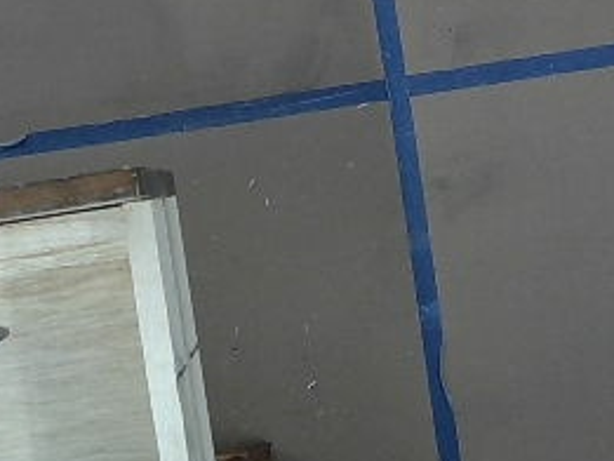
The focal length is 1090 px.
- Please report the distance between the lens and point (398,172).
Options: 505 mm | 138 mm | 72 mm | 264 mm
- 505 mm
- how about point (441,382), is it farther than 290 mm from the camera
Options: No | Yes
- Yes
- How far back from the lens is point (250,356)?
Options: 1459 mm | 866 mm | 2458 mm | 514 mm
- 514 mm
- what is distance of point (231,186) to the camera
Options: 262 mm | 505 mm | 136 mm
- 505 mm
